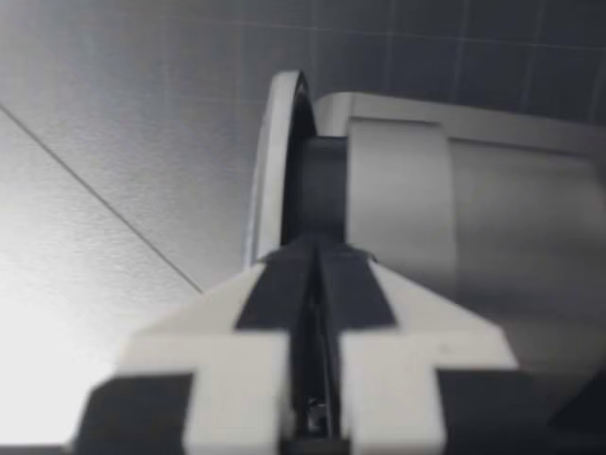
1. How far off is point column 397, row 29 from point column 117, row 227 (millimeters)? No need to be exact.
approximately 238 mm
2. Can you estimate how far point column 193, row 180 is from point column 161, row 83 (millimeters)? No need to be exact.
approximately 69 mm
3. Measure how far point column 407, row 80 and point column 33, row 376 are from each other. I need it in millimeters. No need to be exact.
approximately 367 mm
4. Work out which of point column 397, row 29 and point column 33, row 376 is closer to the camera.
point column 397, row 29
5. Along the viewing direction, how far away is point column 193, row 180 (millimeters)? No need to be exact.
approximately 431 mm
6. How far back from the lens is point column 161, row 83 (millimeters)? No need to be exact.
approximately 403 mm
7. distance camera point column 407, row 80
I need it in millimeters. No need to be exact.
approximately 402 mm
